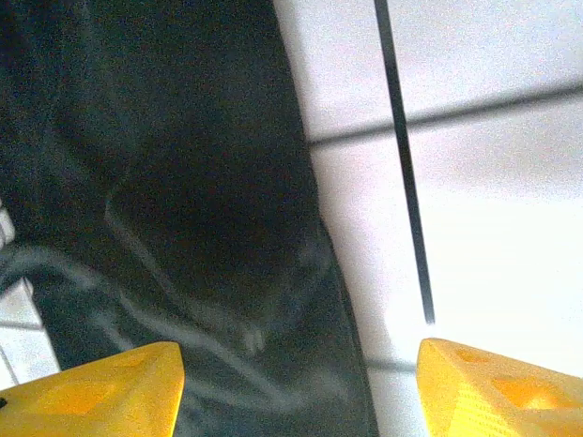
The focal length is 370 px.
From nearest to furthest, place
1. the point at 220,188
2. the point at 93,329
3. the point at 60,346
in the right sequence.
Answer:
1. the point at 220,188
2. the point at 93,329
3. the point at 60,346

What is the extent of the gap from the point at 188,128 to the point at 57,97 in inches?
3.52

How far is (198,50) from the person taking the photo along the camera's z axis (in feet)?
0.474

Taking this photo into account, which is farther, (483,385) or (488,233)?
(488,233)

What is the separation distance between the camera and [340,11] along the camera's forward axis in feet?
0.405

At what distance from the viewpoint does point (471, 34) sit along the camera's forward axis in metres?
0.110

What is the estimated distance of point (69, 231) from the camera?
0.226 meters

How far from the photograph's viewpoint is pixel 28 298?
0.287 metres

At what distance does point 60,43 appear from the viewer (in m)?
0.179

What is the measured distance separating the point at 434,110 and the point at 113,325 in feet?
0.719

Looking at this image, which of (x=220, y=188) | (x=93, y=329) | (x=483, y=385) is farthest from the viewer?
(x=93, y=329)

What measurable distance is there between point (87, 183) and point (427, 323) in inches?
7.27

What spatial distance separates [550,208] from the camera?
11.5 centimetres

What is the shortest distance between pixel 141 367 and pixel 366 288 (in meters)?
0.098

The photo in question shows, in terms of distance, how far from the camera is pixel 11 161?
0.768ft

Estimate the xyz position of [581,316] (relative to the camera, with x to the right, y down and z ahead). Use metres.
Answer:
(0.094, 0.032, 0.119)

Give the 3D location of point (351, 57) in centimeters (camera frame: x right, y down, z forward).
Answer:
(2.0, -5.5, 12.7)

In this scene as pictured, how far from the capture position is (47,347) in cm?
30.0

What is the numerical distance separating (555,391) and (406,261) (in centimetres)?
7.7

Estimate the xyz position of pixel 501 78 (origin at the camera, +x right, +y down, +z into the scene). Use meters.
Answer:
(0.062, -0.042, 0.110)

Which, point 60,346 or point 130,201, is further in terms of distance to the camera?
point 60,346

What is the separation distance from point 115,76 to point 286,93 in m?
0.084
